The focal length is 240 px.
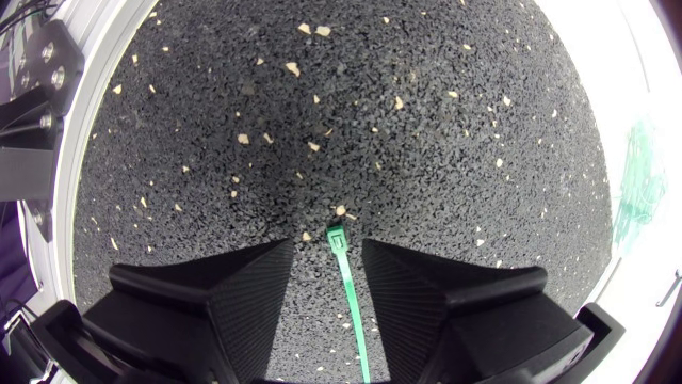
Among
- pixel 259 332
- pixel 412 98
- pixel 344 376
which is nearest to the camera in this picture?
pixel 259 332

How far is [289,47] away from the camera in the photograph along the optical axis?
0.318 feet

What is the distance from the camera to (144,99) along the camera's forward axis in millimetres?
97

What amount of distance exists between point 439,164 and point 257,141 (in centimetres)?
8.9

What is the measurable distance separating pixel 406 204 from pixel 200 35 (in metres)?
0.135

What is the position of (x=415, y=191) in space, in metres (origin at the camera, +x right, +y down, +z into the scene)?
(0.042, 0.006, 0.116)

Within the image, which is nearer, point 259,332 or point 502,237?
point 259,332

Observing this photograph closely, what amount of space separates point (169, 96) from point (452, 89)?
0.468 feet

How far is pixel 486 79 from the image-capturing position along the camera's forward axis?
10.3cm

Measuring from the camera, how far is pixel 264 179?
0.111 metres

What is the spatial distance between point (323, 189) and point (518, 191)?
122 mm

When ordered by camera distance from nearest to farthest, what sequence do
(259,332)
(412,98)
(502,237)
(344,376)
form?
(259,332)
(412,98)
(502,237)
(344,376)

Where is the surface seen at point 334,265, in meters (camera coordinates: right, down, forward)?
(0.002, 0.045, 0.124)

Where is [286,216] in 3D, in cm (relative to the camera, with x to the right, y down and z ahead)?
(-2.2, 1.8, 11.6)

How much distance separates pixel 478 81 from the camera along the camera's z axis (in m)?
0.103

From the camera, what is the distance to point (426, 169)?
11.3 centimetres

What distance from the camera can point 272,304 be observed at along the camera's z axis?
0.331ft

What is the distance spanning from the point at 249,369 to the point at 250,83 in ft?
0.402

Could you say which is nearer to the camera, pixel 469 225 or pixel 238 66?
pixel 238 66

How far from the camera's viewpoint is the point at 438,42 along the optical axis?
9.8cm

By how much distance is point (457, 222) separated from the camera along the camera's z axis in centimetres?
12.1

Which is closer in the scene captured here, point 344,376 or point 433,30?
point 433,30

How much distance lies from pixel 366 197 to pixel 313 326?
0.302 feet
